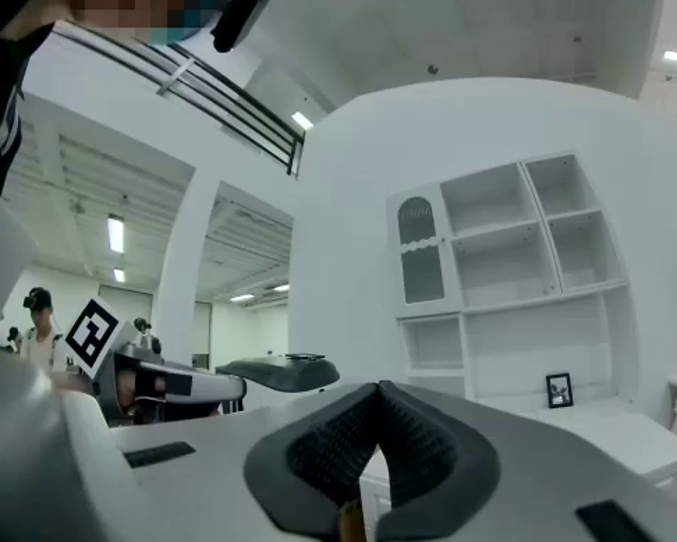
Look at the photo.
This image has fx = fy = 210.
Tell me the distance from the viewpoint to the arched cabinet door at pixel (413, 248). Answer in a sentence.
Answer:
Looking through the camera, the arched cabinet door at pixel (413, 248) is about 0.98 metres away.
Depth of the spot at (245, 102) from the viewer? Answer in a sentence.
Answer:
The camera sees the spot at (245, 102) at a depth of 2.20 metres.
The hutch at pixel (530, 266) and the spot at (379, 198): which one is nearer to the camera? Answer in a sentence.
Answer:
Between the hutch at pixel (530, 266) and the spot at (379, 198), the one more in the foreground is the hutch at pixel (530, 266).
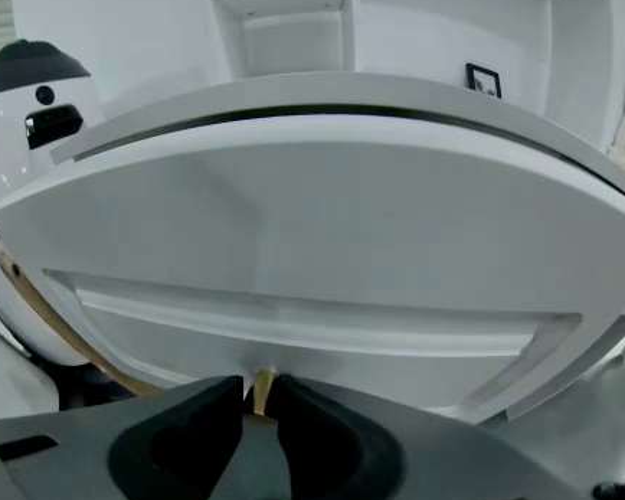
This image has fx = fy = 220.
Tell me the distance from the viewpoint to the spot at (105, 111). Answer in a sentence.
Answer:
Looking through the camera, the spot at (105, 111) is about 0.44 metres away.
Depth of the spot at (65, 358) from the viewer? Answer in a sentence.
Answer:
The camera sees the spot at (65, 358) at a depth of 0.31 metres.
